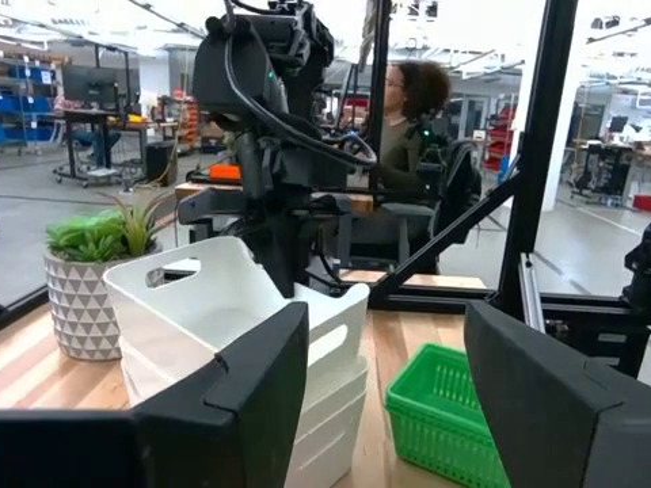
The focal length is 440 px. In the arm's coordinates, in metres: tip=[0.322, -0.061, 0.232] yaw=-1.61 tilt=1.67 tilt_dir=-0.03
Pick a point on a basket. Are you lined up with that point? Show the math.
Basket: pixel (442, 439)
Where the gripper would land if it went straight down: below the picture
Error right in the picture ≈ 0.079 m
Error up in the picture ≈ 0.220 m
Picture right, in the arm's axes = (cos(yaw), sin(yaw)) = (cos(-1.61), sin(-1.61)) = (-0.039, -0.999)
Picture up, in the arm's axes = (-sin(yaw), cos(yaw)) = (0.999, -0.039)
Move = error right × picture right + error up × picture up = 0.079 × (-0.039, -0.999) + 0.220 × (0.999, -0.039) = (0.217, -0.088) m
New position = tip + move = (0.322, -0.061) + (0.217, -0.088) = (0.539, -0.149) m
Distance to move = √(0.217² + (-0.088)²) = 0.234 m
Lined up (within 0.02 m)? 0.234 ≥ 0.02, so no
